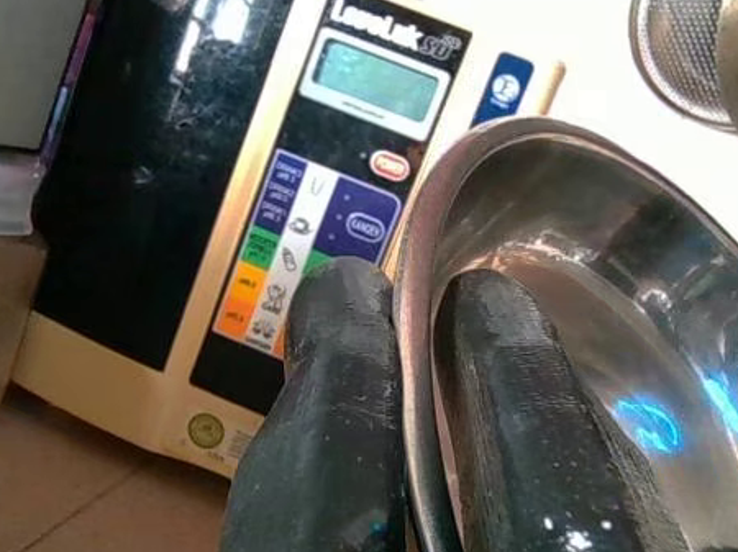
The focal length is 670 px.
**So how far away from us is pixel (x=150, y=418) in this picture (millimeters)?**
358 millimetres.

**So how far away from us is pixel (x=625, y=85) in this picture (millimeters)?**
439 millimetres.

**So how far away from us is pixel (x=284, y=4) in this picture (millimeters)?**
330 millimetres.

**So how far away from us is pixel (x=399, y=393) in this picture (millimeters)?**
71 millimetres.

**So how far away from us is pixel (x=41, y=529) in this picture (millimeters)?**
305 millimetres.

